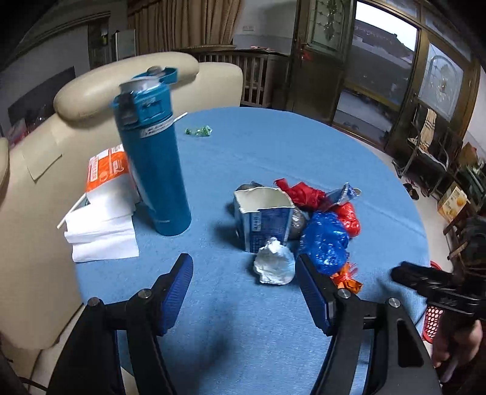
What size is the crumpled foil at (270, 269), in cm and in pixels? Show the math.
Actual size ≈ 5.9 cm
Edge pixels: (259, 282), (289, 249)
Size in pixels = √((289 − 259)² + (282 − 249)²) = 45 px
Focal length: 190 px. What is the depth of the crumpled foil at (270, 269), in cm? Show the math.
Depth = focal length × actual size ÷ size in pixels = 190 × 5.9 ÷ 45 = 24.9 cm
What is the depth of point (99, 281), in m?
0.21
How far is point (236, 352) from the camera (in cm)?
17.8
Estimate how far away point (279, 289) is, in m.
0.24
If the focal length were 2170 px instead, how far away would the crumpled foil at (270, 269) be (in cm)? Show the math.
Depth = focal length × actual size ÷ size in pixels = 2170 × 5.9 ÷ 45 = 284.5 cm
